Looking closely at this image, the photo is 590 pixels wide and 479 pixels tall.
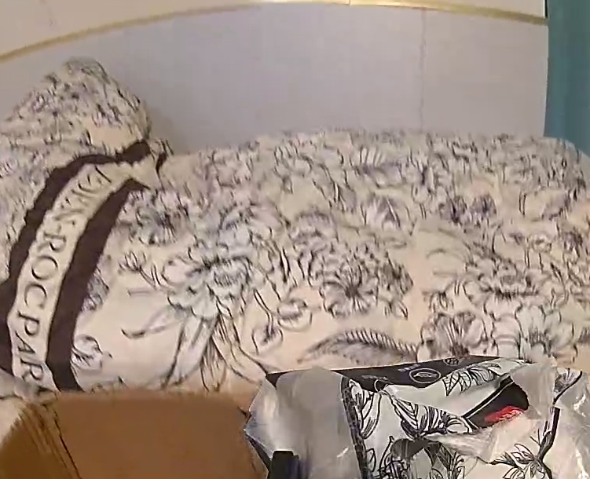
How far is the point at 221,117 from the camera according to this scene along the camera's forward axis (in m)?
1.219

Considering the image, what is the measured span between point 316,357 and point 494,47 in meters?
0.994

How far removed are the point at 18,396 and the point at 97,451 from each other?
32.7 centimetres

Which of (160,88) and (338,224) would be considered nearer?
(338,224)

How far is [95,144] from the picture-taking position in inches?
29.80

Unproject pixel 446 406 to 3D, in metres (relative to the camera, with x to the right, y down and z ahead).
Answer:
(0.039, 0.042, 0.114)

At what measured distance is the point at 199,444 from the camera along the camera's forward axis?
369 mm

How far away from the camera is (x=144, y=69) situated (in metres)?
1.190

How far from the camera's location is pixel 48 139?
2.483 ft

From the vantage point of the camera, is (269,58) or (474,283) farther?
(269,58)

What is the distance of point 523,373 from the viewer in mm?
124

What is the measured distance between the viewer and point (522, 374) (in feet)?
0.404

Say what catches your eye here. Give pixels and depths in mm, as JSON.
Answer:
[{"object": "floral plastic packet", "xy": [476, 474], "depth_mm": 105}, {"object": "cardboard box", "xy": [99, 474], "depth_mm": 393}]

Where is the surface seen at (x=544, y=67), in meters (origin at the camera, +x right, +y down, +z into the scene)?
(0.632, -0.489, 1.108)

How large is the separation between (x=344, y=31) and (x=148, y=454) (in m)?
1.063

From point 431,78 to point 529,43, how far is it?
0.287m

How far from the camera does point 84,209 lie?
579 mm

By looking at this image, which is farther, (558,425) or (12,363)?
(12,363)
